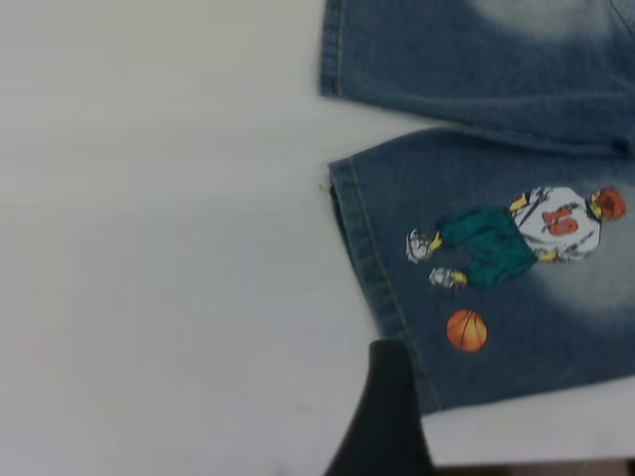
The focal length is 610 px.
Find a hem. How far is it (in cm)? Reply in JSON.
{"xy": [351, 212], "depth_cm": 43.3}
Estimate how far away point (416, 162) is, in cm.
45.6
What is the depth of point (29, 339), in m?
0.38
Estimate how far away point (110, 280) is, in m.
0.40
